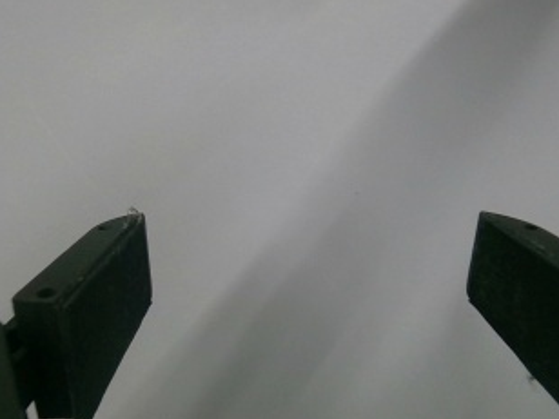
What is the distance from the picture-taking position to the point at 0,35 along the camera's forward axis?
215mm

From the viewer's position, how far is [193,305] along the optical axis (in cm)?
14.1

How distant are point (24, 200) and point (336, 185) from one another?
0.433 ft

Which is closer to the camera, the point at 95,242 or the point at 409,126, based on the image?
the point at 95,242

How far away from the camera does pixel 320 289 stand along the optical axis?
144 millimetres

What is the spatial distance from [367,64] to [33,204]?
168 mm

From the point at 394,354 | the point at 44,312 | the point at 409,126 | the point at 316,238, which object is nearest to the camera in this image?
the point at 44,312

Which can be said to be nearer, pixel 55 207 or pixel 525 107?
pixel 55 207

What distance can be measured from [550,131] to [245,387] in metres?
0.168

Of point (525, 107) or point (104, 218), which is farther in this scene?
point (525, 107)

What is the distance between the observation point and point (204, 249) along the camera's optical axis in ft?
0.497

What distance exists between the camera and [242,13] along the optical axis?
220 millimetres

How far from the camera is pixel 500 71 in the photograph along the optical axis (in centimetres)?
19.5

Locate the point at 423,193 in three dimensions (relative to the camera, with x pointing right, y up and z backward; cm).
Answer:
(5.9, 0.7, -16.3)

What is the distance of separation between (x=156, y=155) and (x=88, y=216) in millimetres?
39

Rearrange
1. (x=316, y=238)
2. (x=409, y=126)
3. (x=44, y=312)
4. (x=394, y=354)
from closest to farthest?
1. (x=44, y=312)
2. (x=394, y=354)
3. (x=316, y=238)
4. (x=409, y=126)

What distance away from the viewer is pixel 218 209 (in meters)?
0.160

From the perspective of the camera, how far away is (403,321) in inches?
5.43

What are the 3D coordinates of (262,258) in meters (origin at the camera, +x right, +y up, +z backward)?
(-0.007, -0.019, -0.150)

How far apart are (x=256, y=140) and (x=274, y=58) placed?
5.4cm

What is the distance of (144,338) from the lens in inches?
5.34

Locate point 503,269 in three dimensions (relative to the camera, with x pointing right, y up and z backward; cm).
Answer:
(4.9, -1.3, -8.8)

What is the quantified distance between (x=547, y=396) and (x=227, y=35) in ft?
0.684
